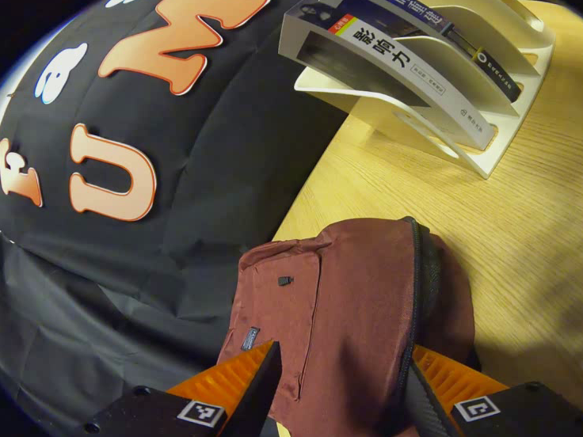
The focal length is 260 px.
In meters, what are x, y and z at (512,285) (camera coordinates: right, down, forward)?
(0.176, 0.057, 0.140)

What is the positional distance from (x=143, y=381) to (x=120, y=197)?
1.989 feet

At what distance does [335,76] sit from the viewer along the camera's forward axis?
0.970ft

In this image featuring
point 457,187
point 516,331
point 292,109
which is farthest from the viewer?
point 292,109

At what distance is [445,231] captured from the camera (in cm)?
23.3

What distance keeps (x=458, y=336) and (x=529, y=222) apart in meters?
0.128

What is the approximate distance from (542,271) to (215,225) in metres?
0.766

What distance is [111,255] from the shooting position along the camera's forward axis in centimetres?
72.0

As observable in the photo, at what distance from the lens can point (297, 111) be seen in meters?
0.612

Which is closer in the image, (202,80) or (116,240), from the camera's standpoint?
(202,80)

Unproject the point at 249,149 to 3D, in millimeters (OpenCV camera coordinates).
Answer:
(-113, -205, 635)

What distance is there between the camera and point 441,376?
76 mm

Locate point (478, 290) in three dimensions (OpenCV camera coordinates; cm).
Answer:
(16.2, 6.8, 16.9)

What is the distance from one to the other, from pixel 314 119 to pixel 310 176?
19.2 centimetres

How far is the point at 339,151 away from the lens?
612mm

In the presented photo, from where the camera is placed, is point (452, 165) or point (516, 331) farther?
point (452, 165)

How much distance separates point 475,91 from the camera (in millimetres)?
175

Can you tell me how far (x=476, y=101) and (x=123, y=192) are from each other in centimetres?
79.9

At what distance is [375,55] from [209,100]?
1.572ft

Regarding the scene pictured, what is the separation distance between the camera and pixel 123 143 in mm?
526

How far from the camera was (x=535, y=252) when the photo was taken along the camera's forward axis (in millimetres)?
130

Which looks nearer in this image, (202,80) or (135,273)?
(202,80)

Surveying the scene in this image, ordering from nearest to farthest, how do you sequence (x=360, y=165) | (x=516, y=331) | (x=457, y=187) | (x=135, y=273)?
1. (x=516, y=331)
2. (x=457, y=187)
3. (x=360, y=165)
4. (x=135, y=273)
